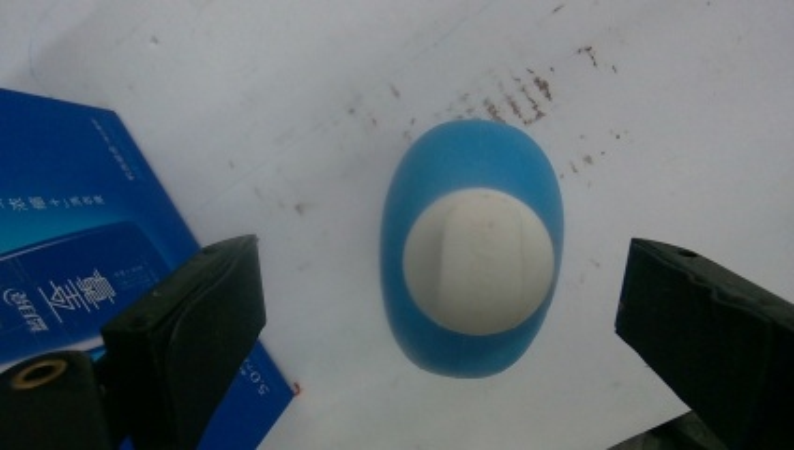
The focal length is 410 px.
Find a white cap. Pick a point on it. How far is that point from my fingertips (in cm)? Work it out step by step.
Where the fingertips would meet: at (432, 252), depth ≈ 11.4 cm
White cap: at (480, 259), depth ≈ 8.3 cm
Forward = object depth - fingertip depth = 8.3 - 11.4 = -3.1 cm
Right of the fingertips ≈ 0.7 cm
Down from the fingertips ≈ 0.0 cm
Straight-line distance = √(forward² + right² + down²) = √((-3.1)² + 0.7² + 0.0²) = 3.2 cm
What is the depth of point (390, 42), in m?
0.267
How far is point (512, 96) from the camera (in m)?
0.262
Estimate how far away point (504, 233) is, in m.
0.083
